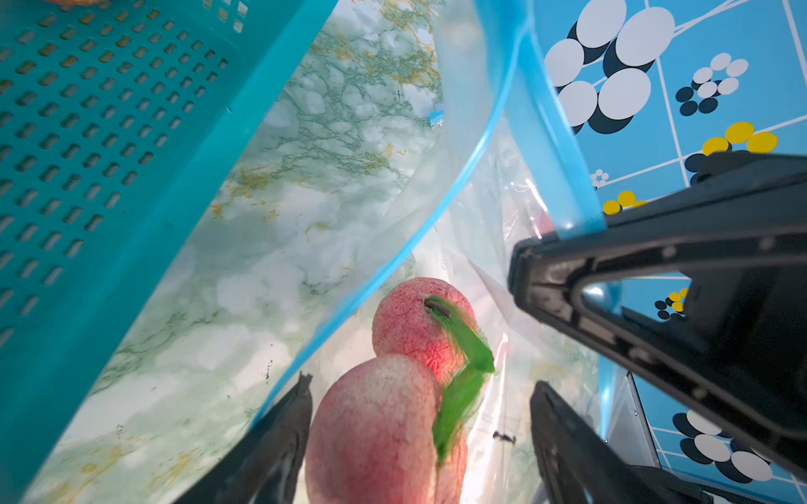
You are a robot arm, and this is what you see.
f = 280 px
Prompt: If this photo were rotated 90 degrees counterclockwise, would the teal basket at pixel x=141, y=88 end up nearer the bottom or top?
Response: Bottom

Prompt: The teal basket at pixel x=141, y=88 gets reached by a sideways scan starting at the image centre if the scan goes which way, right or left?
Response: Left

